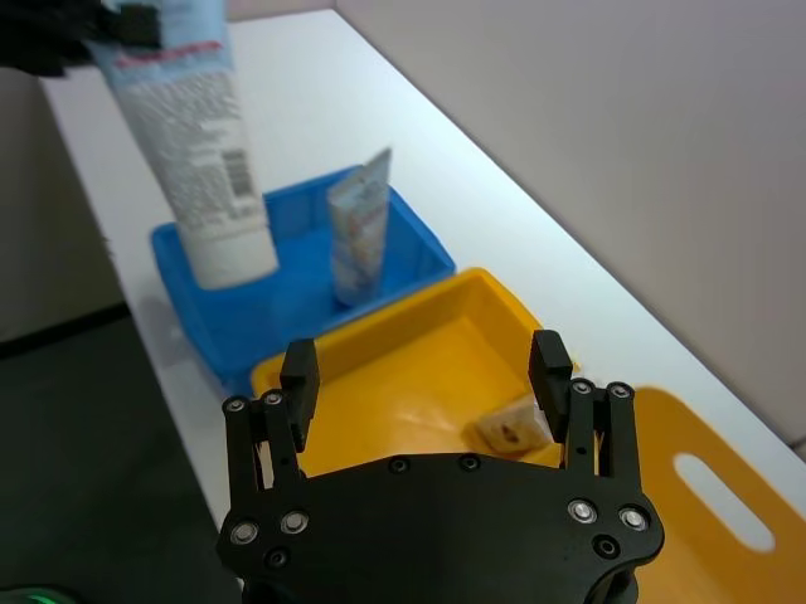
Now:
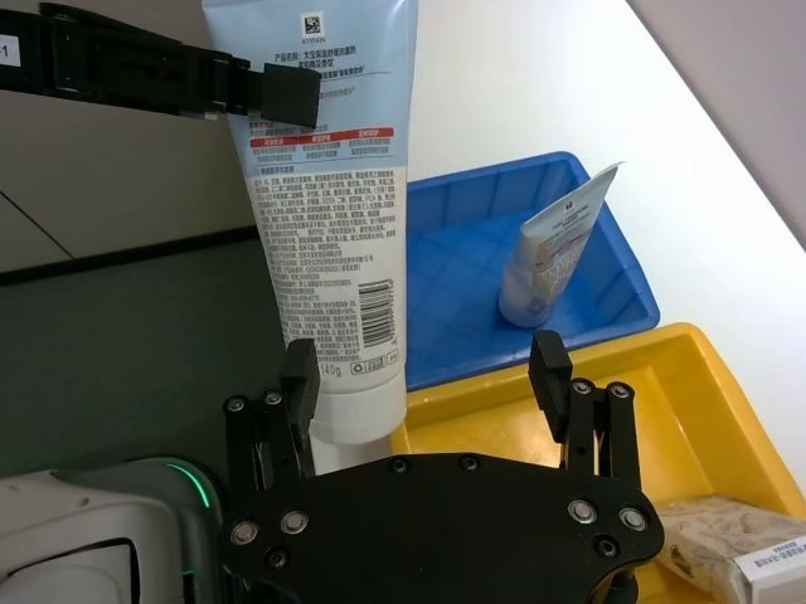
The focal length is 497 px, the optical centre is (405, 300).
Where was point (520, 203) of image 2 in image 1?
hidden
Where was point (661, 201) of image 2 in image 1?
[447, 201]
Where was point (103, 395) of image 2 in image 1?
out of view
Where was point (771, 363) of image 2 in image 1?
[547, 296]
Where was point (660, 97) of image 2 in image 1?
[430, 129]
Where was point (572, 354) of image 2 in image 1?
[397, 305]
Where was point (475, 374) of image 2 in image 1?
[323, 337]
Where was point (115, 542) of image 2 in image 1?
out of view
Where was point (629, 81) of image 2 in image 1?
[404, 119]
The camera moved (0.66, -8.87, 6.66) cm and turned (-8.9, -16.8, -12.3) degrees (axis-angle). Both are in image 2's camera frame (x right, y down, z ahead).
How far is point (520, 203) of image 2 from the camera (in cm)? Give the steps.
In image 1: hidden, so can't triangulate
Depth by eye ~ 46.7 cm
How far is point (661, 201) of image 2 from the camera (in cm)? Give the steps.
In image 1: (447, 201)
Lens distortion: small
Corrected for the turn = (447, 201) rotated by (8.9, 16.8, 12.3) degrees = (639, 136)
Parallax in y = 136 - 201 = -65 px
Pixels from centre = 136 - 300 = -164 px
Depth = (focal length * move down - pixels from centre * move ahead) / parallax = (497 * (-8.87) - (-164) * 6.66) / (-65) = (-4408.39 - (-1092.24)) / (-65) = -3316.15 / (-65) = 51.0 cm
